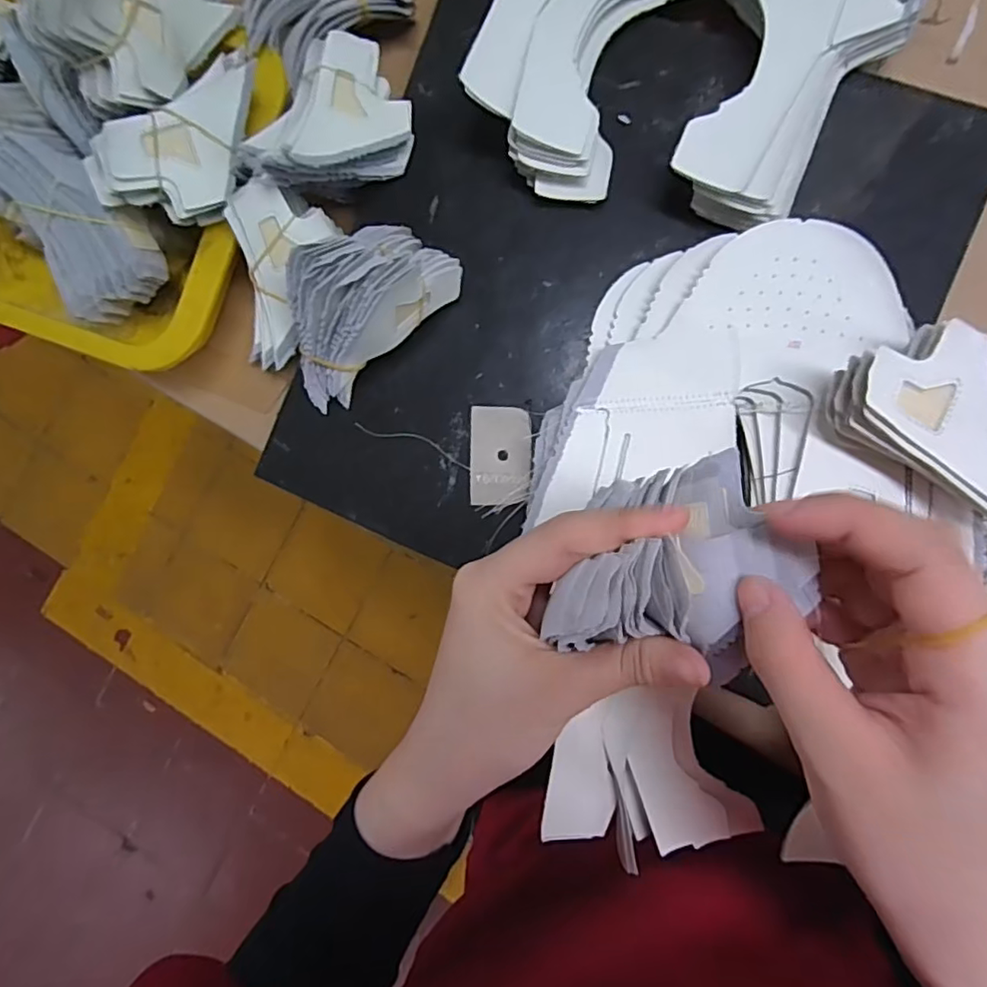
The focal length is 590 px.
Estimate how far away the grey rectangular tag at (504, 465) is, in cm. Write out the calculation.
Opposite edges: (502, 406), (499, 511)
Real span ≈ 5.6 cm
Span in the image = √((502 - 499)² + (511 - 406)²) = 105 px
Depth = focal length · real span / span in the image = 590 · 5.6 / 105 = 31.5 cm
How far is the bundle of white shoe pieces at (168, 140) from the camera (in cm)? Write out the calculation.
Opposite edges: (220, 55), (219, 220)
Real span ≈ 8.4 cm
Span in the image = √((220 - 219)² + (220 - 55)²) = 165 px
Depth = focal length · real span / span in the image = 590 · 8.4 / 165 = 30.0 cm
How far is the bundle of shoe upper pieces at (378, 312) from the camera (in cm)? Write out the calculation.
Opposite edges: (349, 234), (349, 408)
Real span ≈ 8.7 cm
Span in the image = 408 - 234 = 174 px
Depth = focal length · real span / span in the image = 590 · 8.7 / 174 = 29.5 cm
